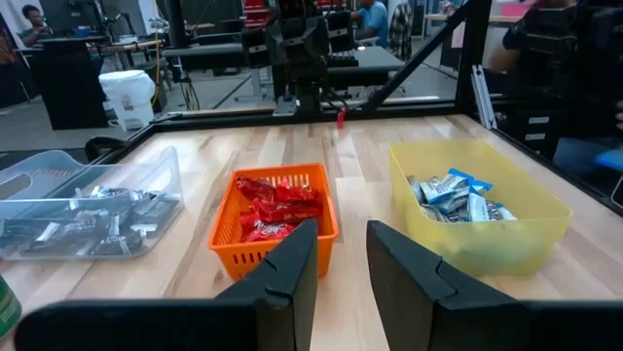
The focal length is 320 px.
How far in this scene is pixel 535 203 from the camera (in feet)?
1.00

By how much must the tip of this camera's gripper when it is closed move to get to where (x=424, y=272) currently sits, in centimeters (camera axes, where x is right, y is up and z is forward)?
(1.4, -0.1, -4.1)

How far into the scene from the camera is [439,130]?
2.112 ft

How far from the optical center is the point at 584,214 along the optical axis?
1.199 ft

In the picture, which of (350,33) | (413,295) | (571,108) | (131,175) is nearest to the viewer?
(413,295)

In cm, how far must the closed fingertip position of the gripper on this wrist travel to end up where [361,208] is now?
30.2

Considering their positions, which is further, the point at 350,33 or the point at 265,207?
the point at 350,33

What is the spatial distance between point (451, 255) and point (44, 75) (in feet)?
16.77

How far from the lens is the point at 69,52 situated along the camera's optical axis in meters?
3.71

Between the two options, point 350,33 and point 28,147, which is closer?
point 350,33

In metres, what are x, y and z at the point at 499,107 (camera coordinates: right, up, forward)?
(0.434, 0.165, 0.732)

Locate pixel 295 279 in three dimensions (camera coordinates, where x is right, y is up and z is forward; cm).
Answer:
(-0.4, -2.1, 6.5)

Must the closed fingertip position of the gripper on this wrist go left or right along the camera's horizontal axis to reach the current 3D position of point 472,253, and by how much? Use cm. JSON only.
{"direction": "right", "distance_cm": 12.8}

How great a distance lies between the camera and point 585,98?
0.72m

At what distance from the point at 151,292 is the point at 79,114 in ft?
15.74

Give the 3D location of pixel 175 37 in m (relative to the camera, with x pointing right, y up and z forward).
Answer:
(-0.465, 0.473, 1.051)

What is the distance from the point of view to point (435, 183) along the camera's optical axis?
0.39m

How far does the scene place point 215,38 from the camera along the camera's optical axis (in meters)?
1.20

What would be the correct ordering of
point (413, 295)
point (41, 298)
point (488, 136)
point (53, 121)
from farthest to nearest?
point (53, 121) → point (488, 136) → point (41, 298) → point (413, 295)

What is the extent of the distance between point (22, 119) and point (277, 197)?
19.552 feet

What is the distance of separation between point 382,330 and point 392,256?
0.659 feet

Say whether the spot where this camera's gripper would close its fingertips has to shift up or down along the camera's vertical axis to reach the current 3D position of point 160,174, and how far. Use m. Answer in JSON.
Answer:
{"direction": "up", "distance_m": 0.025}

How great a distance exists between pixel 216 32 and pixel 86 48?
3.46m

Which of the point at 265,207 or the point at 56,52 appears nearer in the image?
the point at 265,207

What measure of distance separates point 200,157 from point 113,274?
0.30 metres

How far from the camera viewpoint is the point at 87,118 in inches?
159.43

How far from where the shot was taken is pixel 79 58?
3.73 metres
